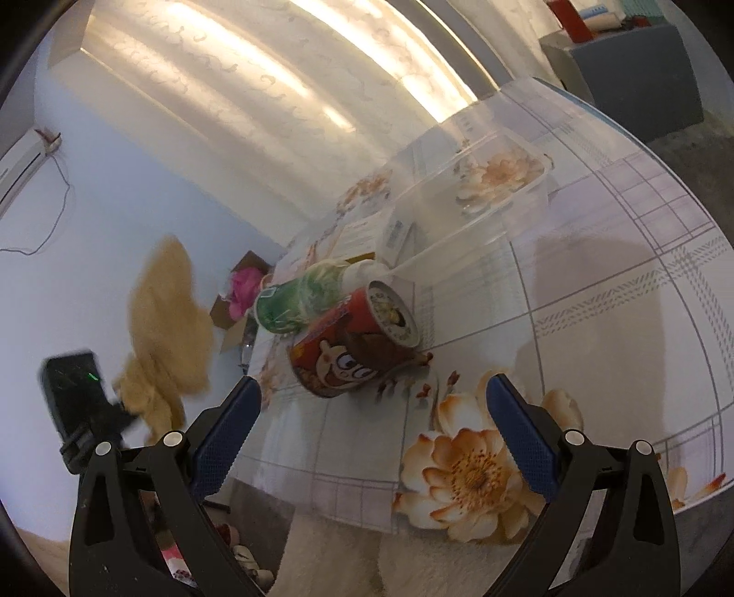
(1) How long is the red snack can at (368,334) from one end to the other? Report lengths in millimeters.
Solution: I'd put the red snack can at (368,334) at 107 mm.
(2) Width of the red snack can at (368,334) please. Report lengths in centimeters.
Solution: I'd estimate 6.3 cm.
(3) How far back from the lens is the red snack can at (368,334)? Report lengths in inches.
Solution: That's 7.7 in.
